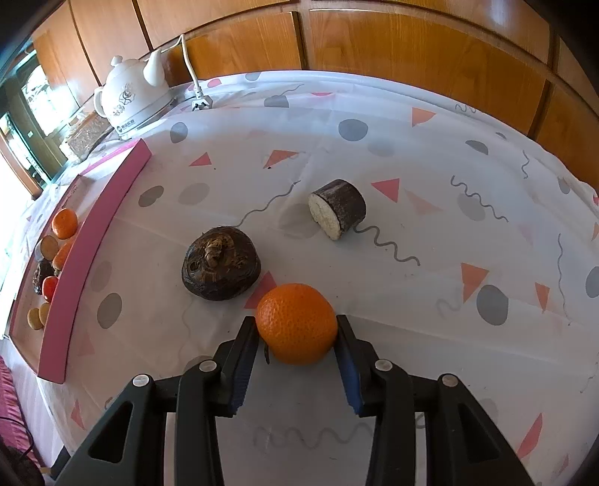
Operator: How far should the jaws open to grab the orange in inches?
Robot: 1.4
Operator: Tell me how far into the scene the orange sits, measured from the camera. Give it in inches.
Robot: 3.9
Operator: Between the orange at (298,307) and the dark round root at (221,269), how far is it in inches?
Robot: 2.0
